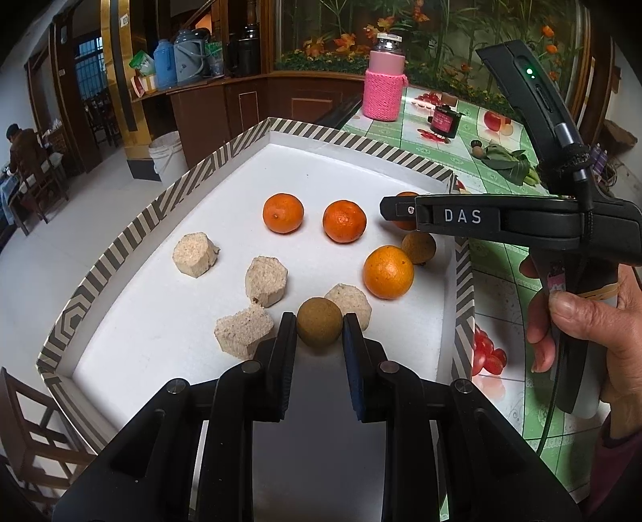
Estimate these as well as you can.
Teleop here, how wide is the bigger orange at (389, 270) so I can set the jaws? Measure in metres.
Around 0.033 m.
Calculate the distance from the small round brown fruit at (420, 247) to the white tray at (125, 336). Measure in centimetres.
Around 21.6 cm.
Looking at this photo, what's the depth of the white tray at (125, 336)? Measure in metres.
Around 0.121 m.
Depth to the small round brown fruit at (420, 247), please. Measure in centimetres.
Around 17.1 cm.
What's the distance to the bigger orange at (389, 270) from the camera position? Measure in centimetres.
Around 14.6 cm.
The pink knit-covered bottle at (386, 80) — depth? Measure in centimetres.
Around 35.6 cm.
